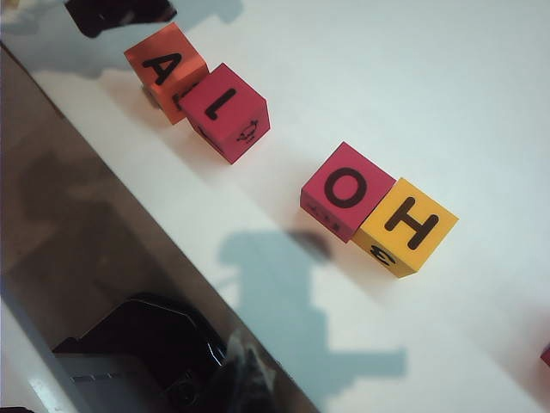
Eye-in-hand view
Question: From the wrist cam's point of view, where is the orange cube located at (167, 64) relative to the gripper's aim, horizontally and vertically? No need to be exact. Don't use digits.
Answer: Left eighty-eight millimetres, up thirteen millimetres

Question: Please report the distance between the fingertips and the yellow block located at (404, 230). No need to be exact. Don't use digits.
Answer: Two hundred six millimetres

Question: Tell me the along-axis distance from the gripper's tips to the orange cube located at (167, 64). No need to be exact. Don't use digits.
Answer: Two hundred sixty-eight millimetres

